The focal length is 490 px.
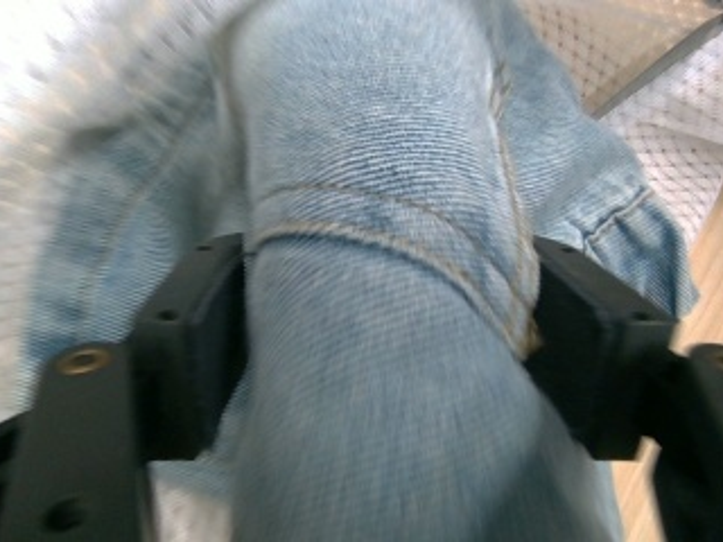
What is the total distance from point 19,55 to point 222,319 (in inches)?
6.19

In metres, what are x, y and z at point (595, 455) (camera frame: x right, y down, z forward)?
(0.035, 0.028, 0.075)

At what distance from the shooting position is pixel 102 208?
0.518 feet

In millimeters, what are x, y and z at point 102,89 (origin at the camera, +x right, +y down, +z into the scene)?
(-91, -64, 169)

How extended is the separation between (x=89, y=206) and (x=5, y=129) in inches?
1.69

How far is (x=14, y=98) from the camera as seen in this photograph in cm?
16.6

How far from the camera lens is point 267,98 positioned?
9.8cm

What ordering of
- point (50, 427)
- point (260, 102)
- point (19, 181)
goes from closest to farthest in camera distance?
point (50, 427), point (260, 102), point (19, 181)

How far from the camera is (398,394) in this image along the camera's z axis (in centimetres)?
6.5

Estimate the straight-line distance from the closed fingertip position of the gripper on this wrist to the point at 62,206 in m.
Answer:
0.12

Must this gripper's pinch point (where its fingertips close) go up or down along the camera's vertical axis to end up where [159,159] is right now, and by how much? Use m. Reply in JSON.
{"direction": "up", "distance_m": 0.040}

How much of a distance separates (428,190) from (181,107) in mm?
122

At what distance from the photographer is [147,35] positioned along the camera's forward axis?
0.564 ft

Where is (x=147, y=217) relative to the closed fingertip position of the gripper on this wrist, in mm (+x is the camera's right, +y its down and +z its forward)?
(-76, -19, 45)

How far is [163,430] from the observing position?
0.07 m

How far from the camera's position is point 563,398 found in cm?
7.9

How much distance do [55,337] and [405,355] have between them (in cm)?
11.3

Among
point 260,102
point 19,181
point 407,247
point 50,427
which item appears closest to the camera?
point 50,427

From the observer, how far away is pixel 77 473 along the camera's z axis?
2.00 inches

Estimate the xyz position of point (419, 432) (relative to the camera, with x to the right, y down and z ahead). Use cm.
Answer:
(0.7, 2.1, 6.3)

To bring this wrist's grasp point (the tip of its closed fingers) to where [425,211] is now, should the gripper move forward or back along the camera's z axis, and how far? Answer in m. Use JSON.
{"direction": "back", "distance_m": 0.031}

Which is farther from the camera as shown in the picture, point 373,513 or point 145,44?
point 145,44

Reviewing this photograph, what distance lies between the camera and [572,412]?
7.8cm

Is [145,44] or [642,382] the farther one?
[145,44]

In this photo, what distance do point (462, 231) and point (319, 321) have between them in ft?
0.09

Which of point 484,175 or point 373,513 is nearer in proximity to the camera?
point 373,513

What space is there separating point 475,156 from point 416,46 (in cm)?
2.6
